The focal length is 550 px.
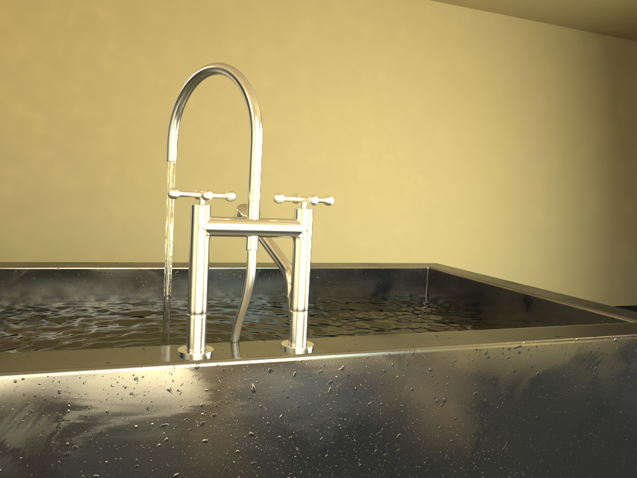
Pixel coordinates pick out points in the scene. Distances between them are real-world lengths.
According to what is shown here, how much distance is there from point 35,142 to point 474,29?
3631mm

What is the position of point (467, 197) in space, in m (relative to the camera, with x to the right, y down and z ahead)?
(1.33, -0.37, 4.94)

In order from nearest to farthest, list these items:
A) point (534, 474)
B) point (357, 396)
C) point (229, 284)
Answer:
point (357, 396), point (534, 474), point (229, 284)

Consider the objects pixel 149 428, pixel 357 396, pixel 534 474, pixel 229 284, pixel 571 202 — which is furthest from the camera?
pixel 571 202

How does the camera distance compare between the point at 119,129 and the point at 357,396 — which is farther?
the point at 119,129

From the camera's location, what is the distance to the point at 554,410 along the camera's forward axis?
41.5 inches

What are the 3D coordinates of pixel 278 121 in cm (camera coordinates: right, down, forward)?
(-31, -90, 426)

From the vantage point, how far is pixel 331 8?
4.32m

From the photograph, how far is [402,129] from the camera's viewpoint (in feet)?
15.2

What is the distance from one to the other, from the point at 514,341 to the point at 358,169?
142 inches

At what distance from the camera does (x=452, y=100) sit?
479cm

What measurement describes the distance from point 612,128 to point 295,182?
11.0ft

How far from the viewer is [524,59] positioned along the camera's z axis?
501 centimetres

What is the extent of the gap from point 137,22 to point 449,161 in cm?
273

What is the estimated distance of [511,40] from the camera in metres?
4.94

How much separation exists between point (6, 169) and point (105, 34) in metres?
1.12

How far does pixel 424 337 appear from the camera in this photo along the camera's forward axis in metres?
1.01

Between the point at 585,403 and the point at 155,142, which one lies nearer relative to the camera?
the point at 585,403

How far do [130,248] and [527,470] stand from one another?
3.41 metres

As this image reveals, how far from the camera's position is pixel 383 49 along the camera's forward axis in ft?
14.8

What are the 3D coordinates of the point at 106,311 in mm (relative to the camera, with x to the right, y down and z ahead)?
(-602, 205, 1579)

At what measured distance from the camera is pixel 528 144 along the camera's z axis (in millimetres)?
5121

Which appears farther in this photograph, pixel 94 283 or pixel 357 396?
pixel 94 283
